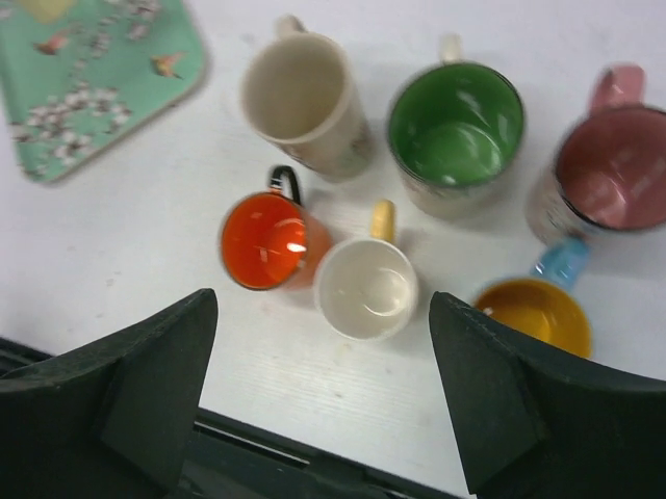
If the photo were rotated 180 degrees, would the handle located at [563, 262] be to the right or left of the orange mug?
=> Left.
With focus locked on the orange mug, does the handle sit in front of the focus or behind the focus?
=> In front of the focus.
Scanning the photo from the right edge inward, does the handle show up earlier than the orange mug?
=> Yes.
